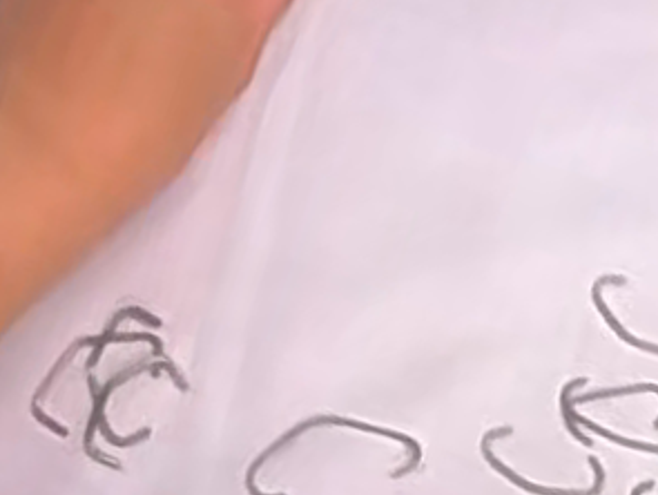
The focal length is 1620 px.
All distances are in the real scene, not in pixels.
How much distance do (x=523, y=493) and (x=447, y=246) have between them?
2.73 inches

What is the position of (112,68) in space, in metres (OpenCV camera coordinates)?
(-0.054, -0.044, 0.399)

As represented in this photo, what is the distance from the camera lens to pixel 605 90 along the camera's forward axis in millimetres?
463

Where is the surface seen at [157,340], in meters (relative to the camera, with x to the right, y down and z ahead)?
(-0.046, 0.025, 0.440)

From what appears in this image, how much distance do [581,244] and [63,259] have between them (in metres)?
0.14

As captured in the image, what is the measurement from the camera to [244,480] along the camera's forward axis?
43.3cm

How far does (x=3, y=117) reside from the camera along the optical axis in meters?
0.39

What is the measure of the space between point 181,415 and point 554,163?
125mm

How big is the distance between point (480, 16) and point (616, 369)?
108 millimetres

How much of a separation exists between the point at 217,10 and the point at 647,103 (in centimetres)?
13.1

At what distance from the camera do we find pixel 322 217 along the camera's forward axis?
1.483 feet

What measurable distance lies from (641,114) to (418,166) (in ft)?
0.21

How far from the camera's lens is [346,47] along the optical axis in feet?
1.52

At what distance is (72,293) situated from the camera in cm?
44.4

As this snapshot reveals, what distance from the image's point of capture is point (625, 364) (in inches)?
17.46

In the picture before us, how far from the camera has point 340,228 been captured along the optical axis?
451 mm

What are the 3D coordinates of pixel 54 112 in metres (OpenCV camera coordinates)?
(-0.067, -0.033, 0.393)

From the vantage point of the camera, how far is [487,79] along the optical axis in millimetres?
464
